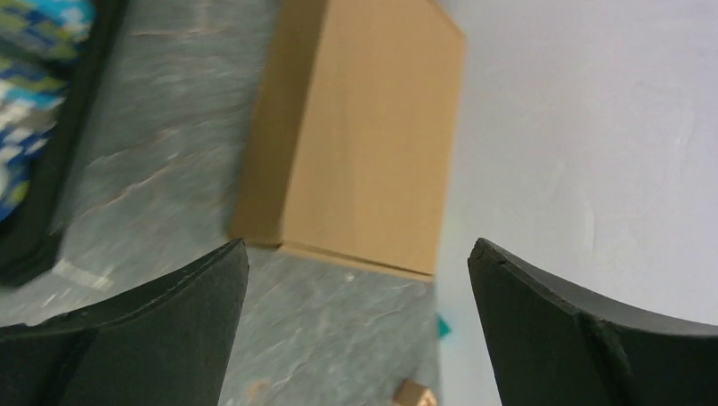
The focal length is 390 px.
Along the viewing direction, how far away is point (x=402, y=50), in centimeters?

about 32.6 cm

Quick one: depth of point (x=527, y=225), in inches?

about 17.0 in

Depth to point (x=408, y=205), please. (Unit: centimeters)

about 33.3 cm

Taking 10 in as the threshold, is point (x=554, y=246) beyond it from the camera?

yep

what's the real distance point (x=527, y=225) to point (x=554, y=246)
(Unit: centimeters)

about 3.5 cm

